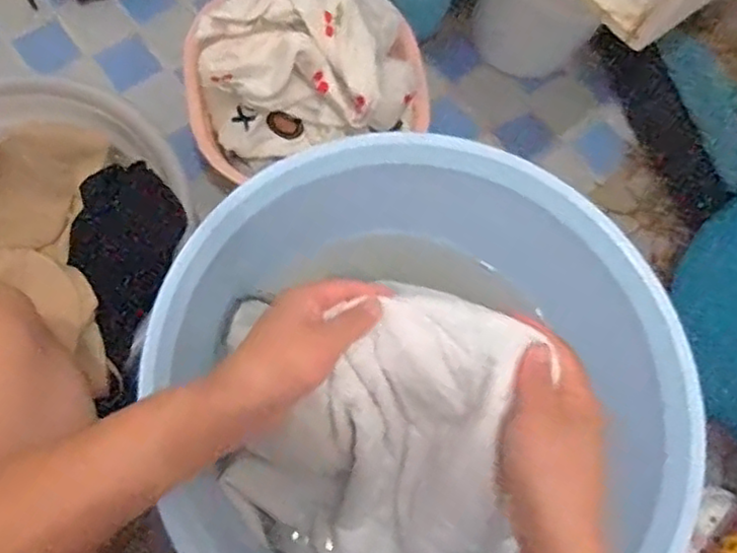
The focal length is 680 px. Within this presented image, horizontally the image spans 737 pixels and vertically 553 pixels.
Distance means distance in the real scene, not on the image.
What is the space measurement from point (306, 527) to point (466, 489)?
146 millimetres

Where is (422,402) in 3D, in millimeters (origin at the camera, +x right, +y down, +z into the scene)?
(33, 83, 453)

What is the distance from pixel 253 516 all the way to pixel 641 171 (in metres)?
0.723

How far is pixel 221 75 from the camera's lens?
2.248ft

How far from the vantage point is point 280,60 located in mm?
672

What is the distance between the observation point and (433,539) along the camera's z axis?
0.512 metres

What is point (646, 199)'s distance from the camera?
3.180 ft

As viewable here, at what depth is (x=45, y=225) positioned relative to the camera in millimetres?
674

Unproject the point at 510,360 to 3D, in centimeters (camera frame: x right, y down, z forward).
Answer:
(8.2, 5.0, 42.0)

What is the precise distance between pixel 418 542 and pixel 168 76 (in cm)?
64.4

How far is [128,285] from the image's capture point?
60.9 cm

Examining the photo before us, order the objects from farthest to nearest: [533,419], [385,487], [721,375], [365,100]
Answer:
[721,375], [365,100], [385,487], [533,419]

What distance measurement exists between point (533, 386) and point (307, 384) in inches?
5.12

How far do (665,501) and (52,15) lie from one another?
898 mm

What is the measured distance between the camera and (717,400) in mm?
857

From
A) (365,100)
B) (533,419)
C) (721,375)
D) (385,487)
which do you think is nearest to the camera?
(533,419)

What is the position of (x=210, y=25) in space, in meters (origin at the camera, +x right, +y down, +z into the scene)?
(-0.165, -0.259, 0.680)

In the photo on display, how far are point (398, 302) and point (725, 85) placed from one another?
0.697 m

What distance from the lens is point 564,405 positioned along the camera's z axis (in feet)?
1.308

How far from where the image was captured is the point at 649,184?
97.4 centimetres

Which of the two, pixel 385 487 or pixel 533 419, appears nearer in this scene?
pixel 533 419

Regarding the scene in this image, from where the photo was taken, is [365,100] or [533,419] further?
[365,100]
